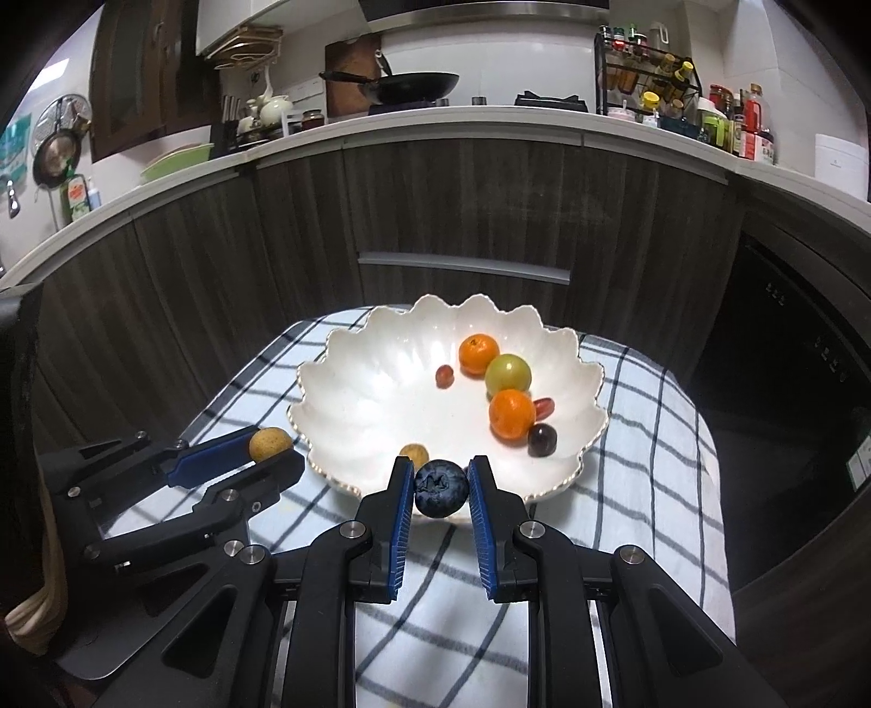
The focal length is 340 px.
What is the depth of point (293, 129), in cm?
105.7
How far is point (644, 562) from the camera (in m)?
0.060
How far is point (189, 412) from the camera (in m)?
0.814
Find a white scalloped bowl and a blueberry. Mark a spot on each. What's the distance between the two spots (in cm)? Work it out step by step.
White scalloped bowl: at (370, 403), depth ≈ 35.4 cm
Blueberry: at (441, 488), depth ≈ 11.2 cm
Gap across the image ≈ 7.6 cm
Depth gap = 35.4 − 11.2 = 24.2 cm
Total distance = √(gap across the image² + depth gap²) = √(7.6² + 24.2²) = 25.4 cm
